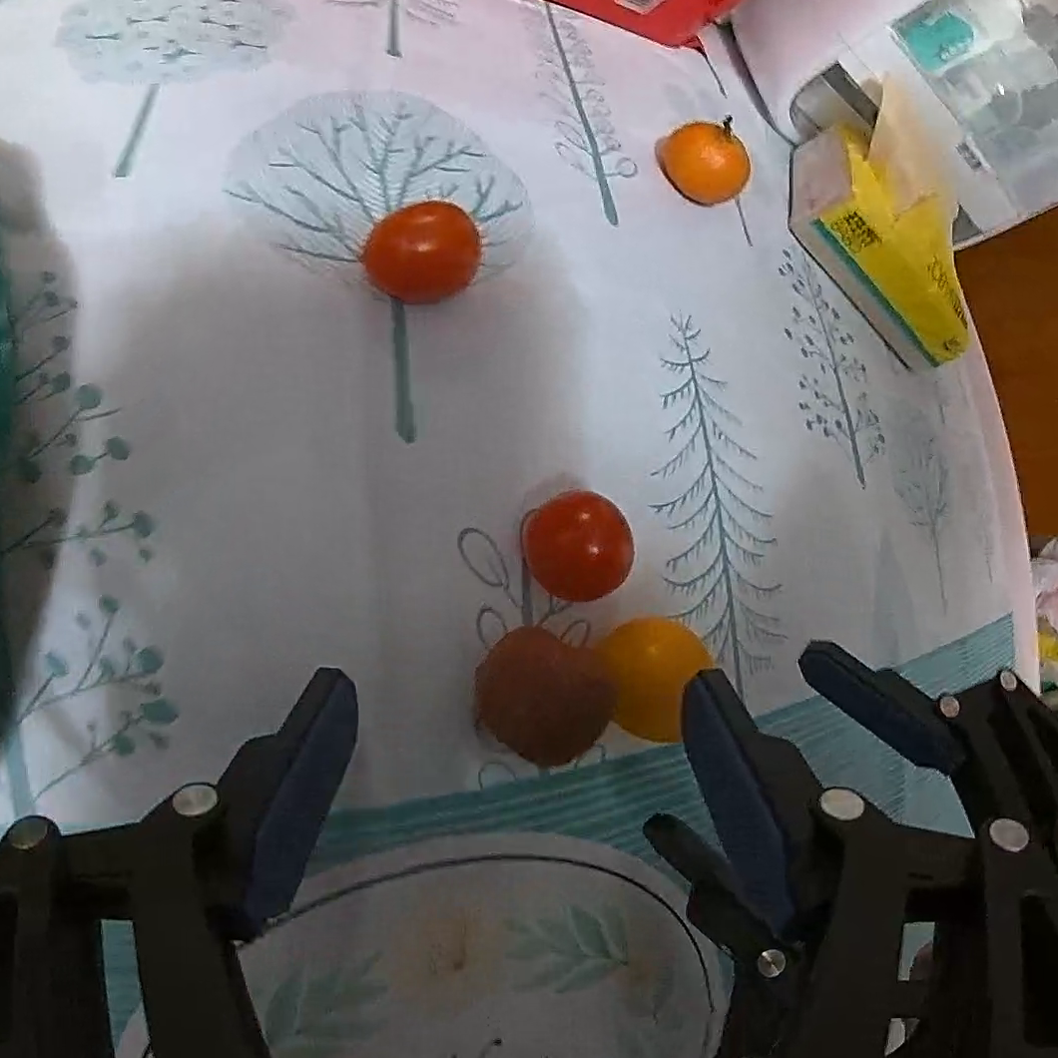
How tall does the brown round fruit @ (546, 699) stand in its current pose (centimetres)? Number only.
2.8
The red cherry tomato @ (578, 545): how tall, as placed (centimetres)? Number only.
2.4
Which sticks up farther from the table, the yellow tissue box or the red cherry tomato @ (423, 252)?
yellow tissue box
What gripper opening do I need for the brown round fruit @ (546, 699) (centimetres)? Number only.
3.2
